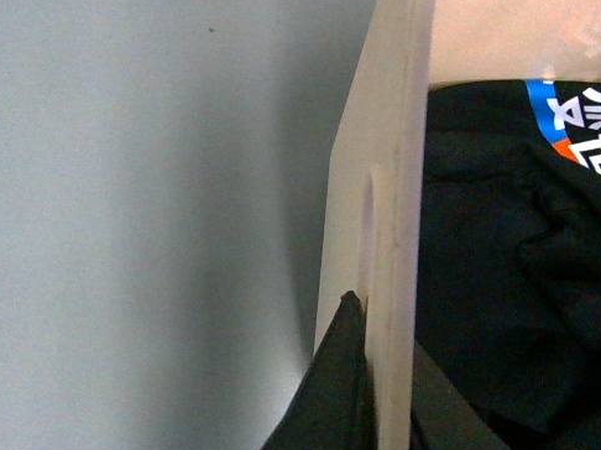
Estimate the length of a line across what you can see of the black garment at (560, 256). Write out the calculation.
Actual size ~ 18.6 cm
Edges: (560, 83), (560, 435)
Apparent size = 435 - 83 = 352 px
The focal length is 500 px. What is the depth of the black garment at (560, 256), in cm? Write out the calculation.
Depth = focal length * actual size / apparent size = 500 * 18.6 / 352 = 26.4 cm
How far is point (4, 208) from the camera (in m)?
0.323
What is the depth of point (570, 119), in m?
0.274
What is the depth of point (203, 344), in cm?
31.7
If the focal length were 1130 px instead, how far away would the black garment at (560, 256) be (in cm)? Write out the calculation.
Depth = focal length * actual size / apparent size = 1130 * 18.6 / 352 = 59.7 cm
